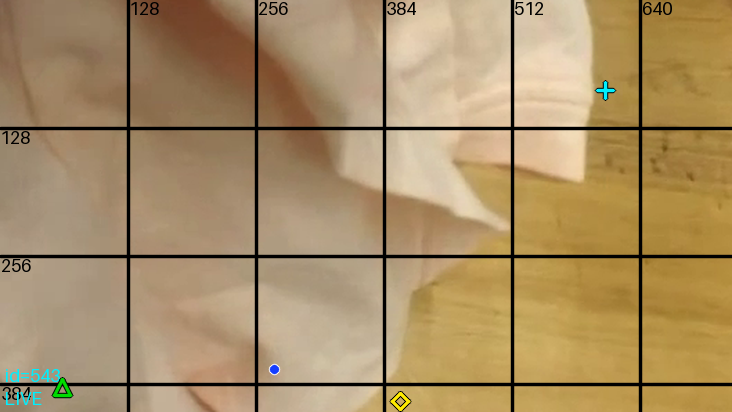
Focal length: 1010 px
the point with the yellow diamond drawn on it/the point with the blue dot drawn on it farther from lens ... The point with the yellow diamond drawn on it.
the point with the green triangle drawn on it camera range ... 16.2 cm.
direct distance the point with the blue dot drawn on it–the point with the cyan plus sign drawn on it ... 17.8 cm.
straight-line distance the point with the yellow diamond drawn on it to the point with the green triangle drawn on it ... 12.5 cm.
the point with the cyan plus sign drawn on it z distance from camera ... 33.4 cm.
